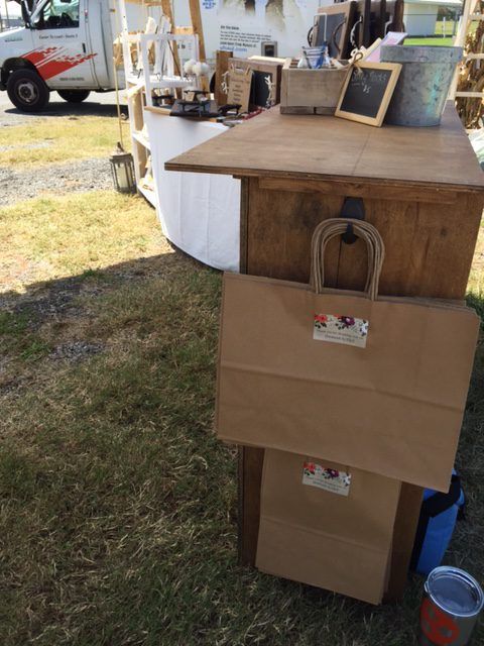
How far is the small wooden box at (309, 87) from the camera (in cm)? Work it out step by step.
Edge pixels: (280, 90), (342, 89)
Physical size ≈ 21.2 cm
Size in pixels = √((342 − 280)² + (90 − 89)²) = 62 px
Focal length ≈ 530 px
Depth = focal length × physical size / size in pixels = 530 × 21.2 / 62 = 181.2 cm
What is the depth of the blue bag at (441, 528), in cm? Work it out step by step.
Edge pixels: (454, 468), (435, 567)
Physical size ≈ 30.7 cm
Size in pixels = √((454 − 435)² + (567 − 468)²) = 101 px
Depth = focal length × physical size / size in pixels = 530 × 30.7 / 101 = 161.1 cm
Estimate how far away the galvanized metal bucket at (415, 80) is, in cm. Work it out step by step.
Edge pixels: (421, 45), (421, 127)
Physical size ≈ 24.3 cm
Size in pixels = 127 − 45 = 82 px
Depth = focal length × physical size / size in pixels = 530 × 24.3 / 82 = 157.1 cm
